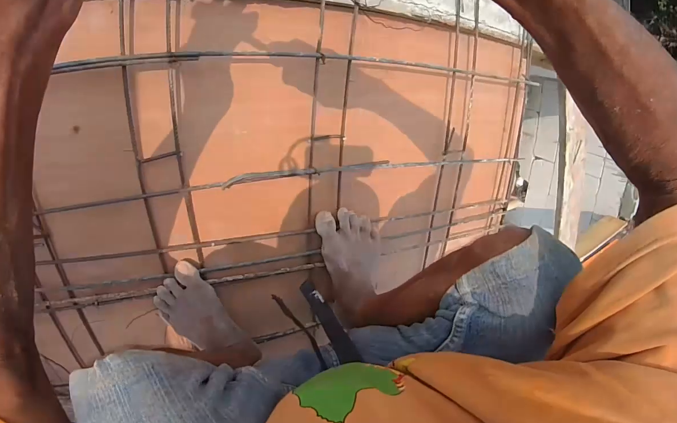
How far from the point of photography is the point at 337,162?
0.505m

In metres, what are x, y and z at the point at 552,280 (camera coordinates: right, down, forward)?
(0.155, 0.054, 0.219)

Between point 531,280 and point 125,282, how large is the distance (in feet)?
1.572

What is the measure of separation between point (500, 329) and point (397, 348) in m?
0.128

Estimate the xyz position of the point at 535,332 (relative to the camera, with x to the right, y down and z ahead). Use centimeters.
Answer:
(13.7, 8.9, 20.9)

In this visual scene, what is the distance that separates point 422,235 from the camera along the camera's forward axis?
66.6 centimetres

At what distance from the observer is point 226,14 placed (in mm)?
353

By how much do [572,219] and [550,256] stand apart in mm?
964

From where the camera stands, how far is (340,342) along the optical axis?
429 millimetres

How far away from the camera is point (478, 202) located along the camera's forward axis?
2.313 ft

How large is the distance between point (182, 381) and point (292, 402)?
8.0 centimetres

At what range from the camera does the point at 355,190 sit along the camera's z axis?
54.4cm

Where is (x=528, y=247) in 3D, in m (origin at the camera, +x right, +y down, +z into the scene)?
(0.138, 0.029, 0.228)

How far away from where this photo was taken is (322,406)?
211 mm

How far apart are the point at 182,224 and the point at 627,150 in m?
0.476

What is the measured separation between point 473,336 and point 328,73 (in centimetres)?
35.7

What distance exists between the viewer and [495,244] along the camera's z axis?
0.880ft

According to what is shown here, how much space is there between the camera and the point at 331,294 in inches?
23.45
